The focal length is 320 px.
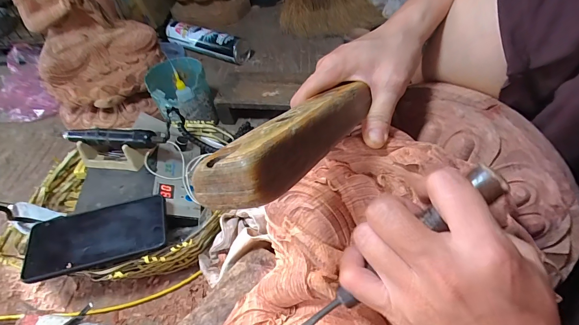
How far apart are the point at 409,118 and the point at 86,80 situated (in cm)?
54.8

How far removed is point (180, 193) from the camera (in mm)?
462

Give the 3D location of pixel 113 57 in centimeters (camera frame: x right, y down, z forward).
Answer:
(-31.9, -19.1, 57.5)

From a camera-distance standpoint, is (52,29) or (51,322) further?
(52,29)

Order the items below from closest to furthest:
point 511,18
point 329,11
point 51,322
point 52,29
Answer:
point 511,18, point 51,322, point 52,29, point 329,11

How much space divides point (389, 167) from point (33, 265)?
0.408m

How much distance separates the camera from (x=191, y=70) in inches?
24.03

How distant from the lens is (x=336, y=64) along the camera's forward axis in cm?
24.1

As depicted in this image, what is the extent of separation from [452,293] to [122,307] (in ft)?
1.377

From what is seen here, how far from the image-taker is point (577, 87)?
229mm

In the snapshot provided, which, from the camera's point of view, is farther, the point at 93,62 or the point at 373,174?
the point at 93,62

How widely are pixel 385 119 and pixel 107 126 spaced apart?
1.816ft

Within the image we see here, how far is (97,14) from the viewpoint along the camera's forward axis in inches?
21.61

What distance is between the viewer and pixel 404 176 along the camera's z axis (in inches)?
8.93

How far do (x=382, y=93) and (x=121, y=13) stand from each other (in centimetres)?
75.4

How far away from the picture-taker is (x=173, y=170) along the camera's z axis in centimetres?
48.3

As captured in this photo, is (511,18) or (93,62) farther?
(93,62)

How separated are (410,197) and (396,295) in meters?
0.086

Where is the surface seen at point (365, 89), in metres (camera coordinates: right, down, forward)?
(0.058, -0.055, 0.242)

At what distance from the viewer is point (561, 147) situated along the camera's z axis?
0.260 m

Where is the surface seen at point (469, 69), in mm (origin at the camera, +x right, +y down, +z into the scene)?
(151, -78, 266)

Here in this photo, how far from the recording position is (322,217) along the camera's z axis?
252 millimetres

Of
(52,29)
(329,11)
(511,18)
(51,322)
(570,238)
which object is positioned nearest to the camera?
(511,18)
